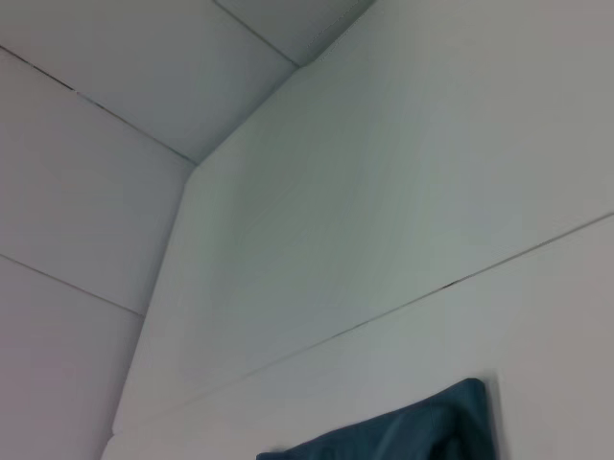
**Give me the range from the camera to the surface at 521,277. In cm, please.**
43.3 cm.

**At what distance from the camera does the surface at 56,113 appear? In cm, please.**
Roughly 110.2 cm from the viewpoint.

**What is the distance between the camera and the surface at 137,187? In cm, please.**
Somewhere near 116.3 cm.

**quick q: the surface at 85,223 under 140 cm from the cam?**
Yes.

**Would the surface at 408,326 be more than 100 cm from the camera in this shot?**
No.

